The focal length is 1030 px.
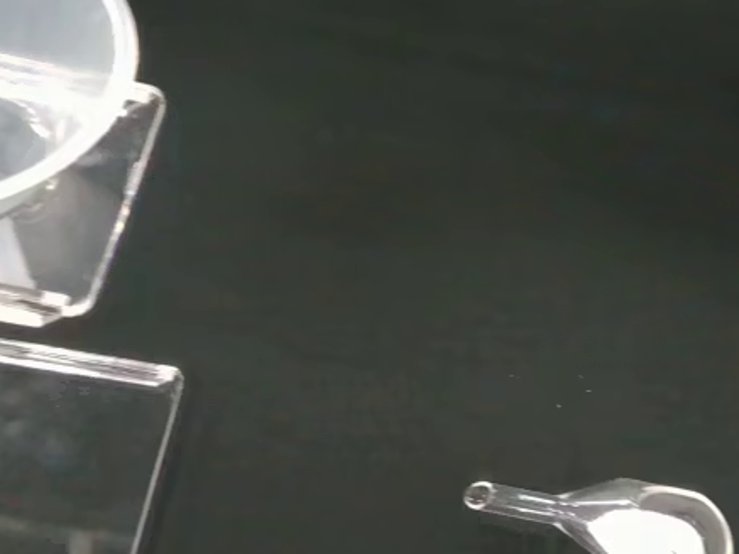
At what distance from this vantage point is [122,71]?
0.235m

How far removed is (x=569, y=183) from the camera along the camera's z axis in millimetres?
527

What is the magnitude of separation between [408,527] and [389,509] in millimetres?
10

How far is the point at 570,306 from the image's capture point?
1.582ft

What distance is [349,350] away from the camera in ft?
1.486

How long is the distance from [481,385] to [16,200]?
0.257 meters

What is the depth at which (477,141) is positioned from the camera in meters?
0.536

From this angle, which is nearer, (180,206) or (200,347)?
(200,347)

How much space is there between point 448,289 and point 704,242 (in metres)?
0.140

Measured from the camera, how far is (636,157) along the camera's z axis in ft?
1.787

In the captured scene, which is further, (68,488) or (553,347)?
(553,347)

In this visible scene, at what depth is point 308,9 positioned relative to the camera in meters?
0.578

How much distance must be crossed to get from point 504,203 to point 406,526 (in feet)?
0.584

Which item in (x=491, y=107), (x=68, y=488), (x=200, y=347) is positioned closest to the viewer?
(x=68, y=488)

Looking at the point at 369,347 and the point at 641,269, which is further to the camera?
the point at 641,269

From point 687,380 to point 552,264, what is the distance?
8.3cm

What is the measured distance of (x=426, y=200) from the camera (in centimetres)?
50.8

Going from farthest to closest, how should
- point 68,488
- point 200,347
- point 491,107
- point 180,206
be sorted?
1. point 491,107
2. point 180,206
3. point 200,347
4. point 68,488

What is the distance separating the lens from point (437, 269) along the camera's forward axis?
48.4cm

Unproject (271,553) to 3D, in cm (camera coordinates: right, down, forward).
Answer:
(-3.7, 10.4, 39.8)

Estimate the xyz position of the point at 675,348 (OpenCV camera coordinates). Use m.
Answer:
(0.142, 0.034, 0.476)

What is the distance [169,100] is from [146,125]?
0.257m

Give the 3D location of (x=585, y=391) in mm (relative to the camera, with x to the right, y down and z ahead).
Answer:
(96, 51, 457)
